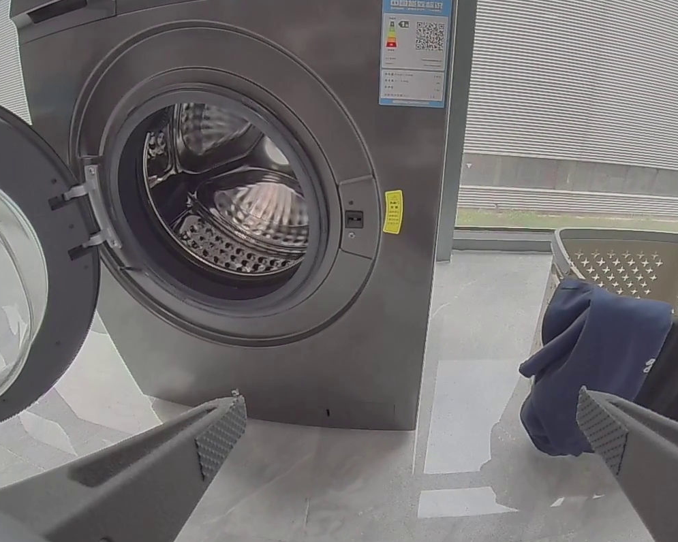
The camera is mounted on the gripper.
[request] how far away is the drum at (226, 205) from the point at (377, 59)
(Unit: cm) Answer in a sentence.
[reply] A straight line from the point at (377, 59) to the drum at (226, 205) would be 54 centimetres long.
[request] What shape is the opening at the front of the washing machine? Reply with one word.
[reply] Round
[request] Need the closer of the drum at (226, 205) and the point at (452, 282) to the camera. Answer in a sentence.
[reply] Between the point at (452, 282) and the drum at (226, 205), the nearer to the camera turns out to be the drum at (226, 205).
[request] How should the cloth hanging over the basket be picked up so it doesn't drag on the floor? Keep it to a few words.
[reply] Grip a fold and lift high
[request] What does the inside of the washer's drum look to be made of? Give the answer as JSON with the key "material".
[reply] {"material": "metal"}
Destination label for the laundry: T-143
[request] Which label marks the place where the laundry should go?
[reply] The laundry should go to the place labelled T-143.
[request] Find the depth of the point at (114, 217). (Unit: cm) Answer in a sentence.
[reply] The distance between the lens and the point at (114, 217) is 48 centimetres.
